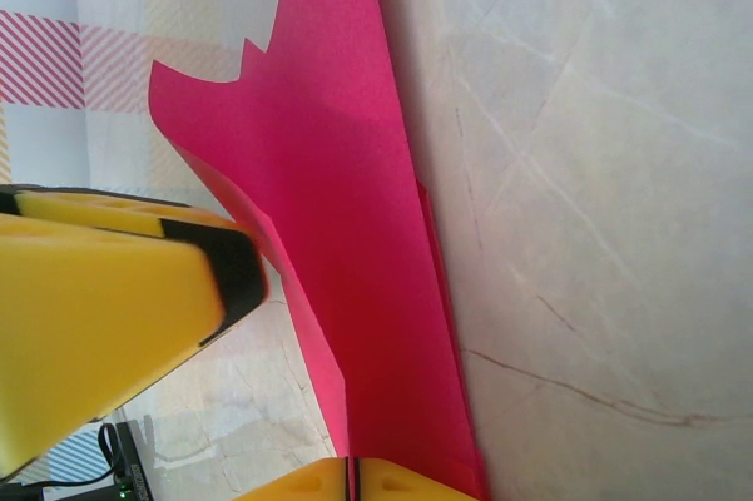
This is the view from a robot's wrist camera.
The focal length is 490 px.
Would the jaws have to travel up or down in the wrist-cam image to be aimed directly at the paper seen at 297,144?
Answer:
up
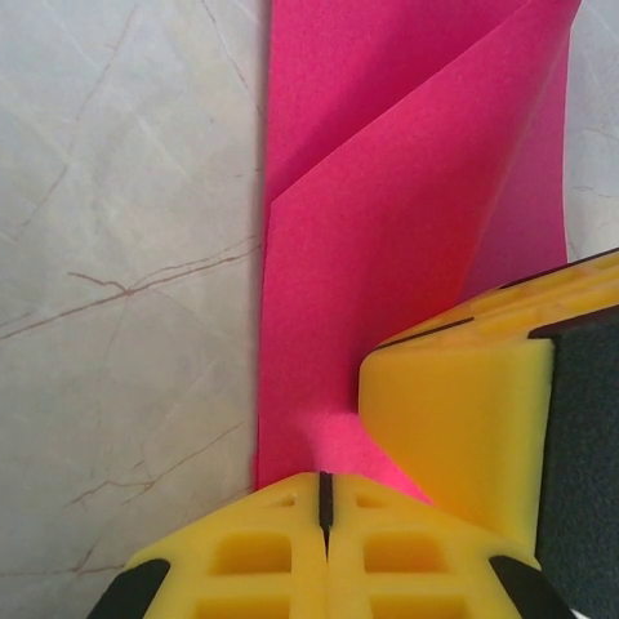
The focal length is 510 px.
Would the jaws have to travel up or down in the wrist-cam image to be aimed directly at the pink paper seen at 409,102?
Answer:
up
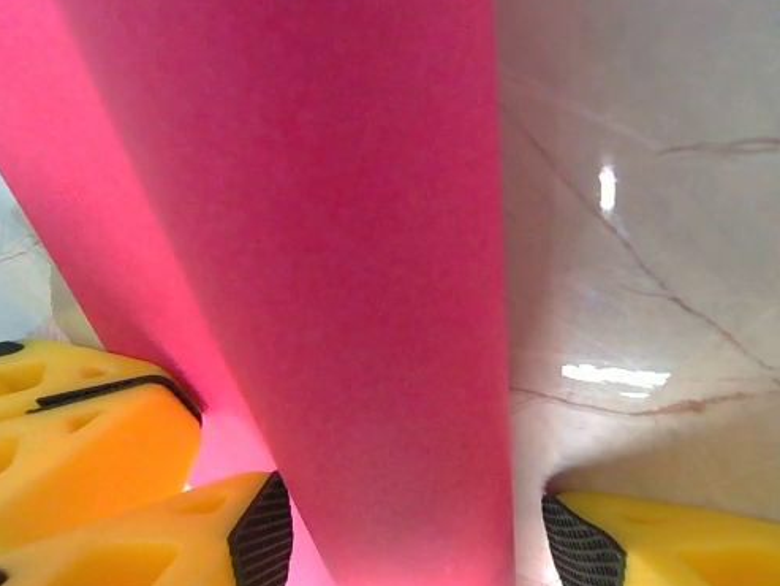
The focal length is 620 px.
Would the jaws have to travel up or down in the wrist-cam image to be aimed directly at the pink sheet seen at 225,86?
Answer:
up
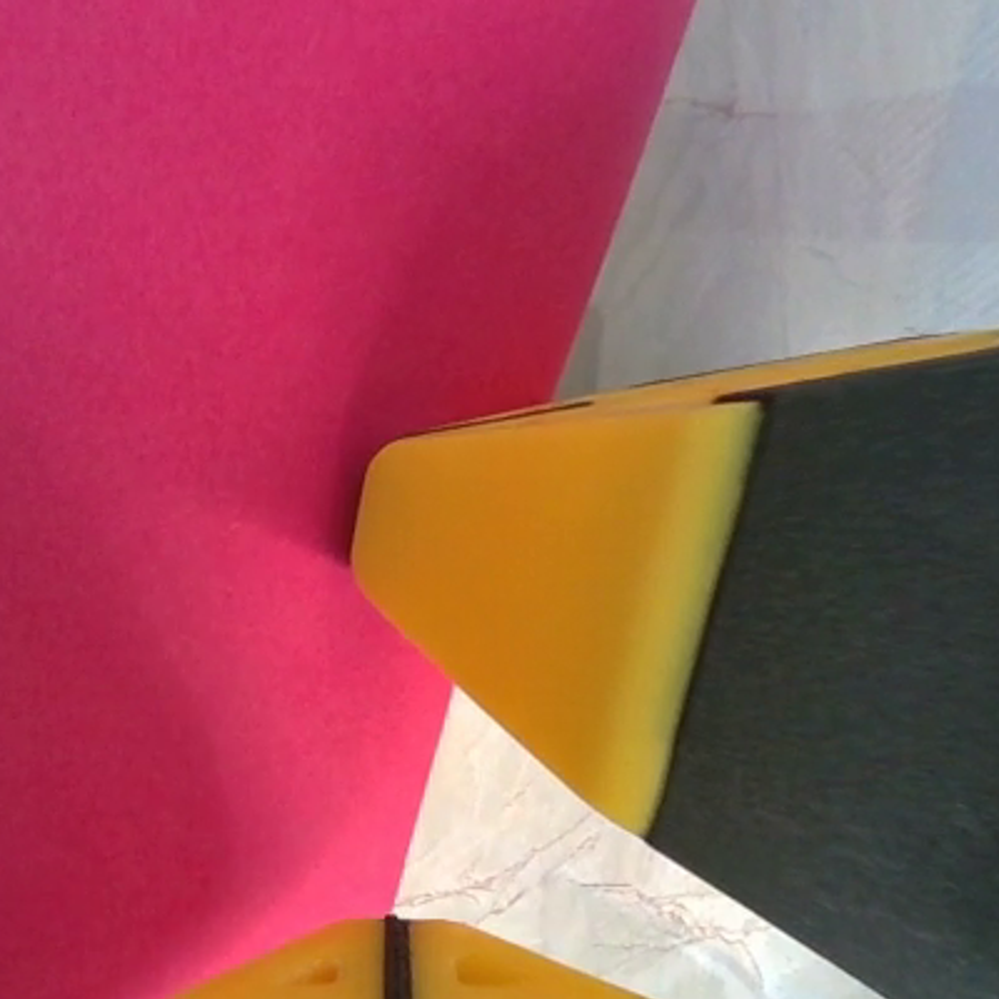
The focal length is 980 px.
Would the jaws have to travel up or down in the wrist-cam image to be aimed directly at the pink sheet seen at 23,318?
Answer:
up
